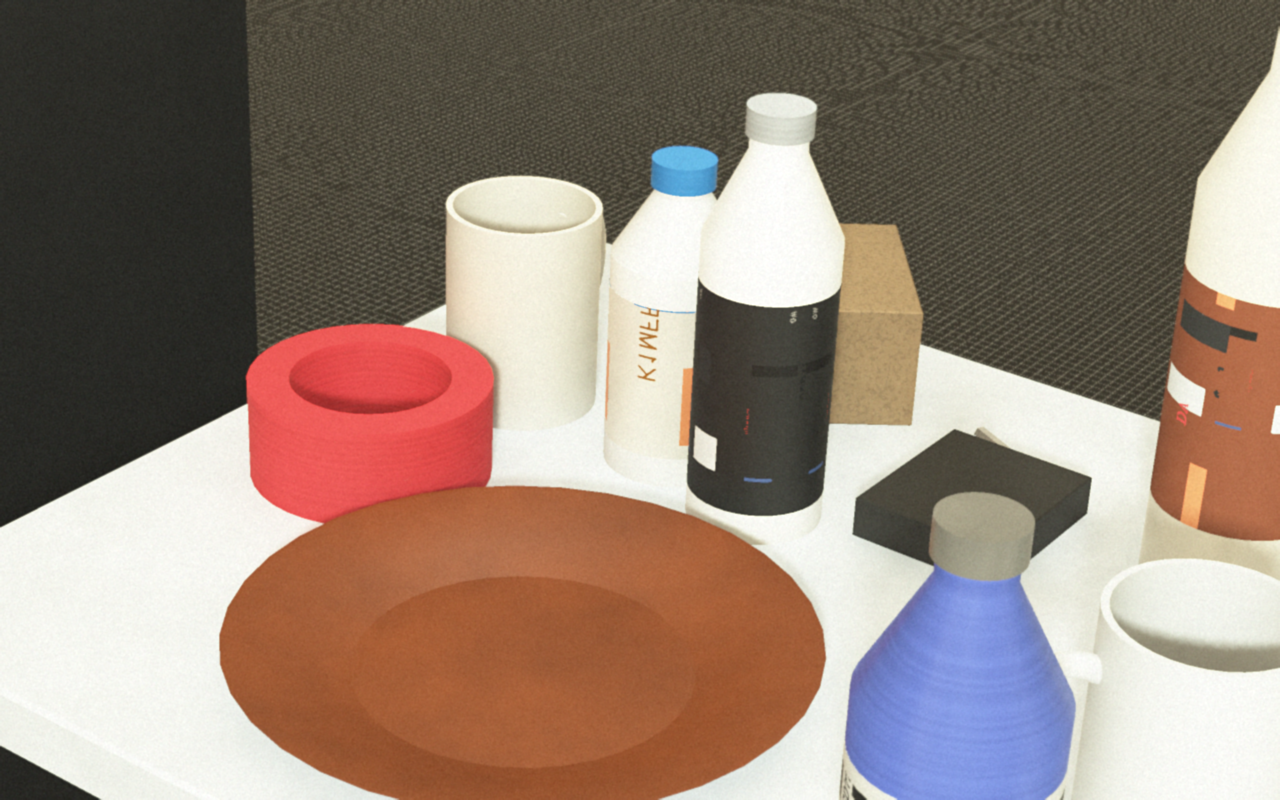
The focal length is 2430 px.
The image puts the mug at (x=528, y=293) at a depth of one hundred sixteen centimetres.
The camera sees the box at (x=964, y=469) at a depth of one hundred thirteen centimetres.
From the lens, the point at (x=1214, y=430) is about one hundred three centimetres away.
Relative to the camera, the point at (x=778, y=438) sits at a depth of one hundred eight centimetres.
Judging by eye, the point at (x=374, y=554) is one hundred six centimetres from the camera.
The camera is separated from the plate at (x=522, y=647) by one hundred one centimetres.
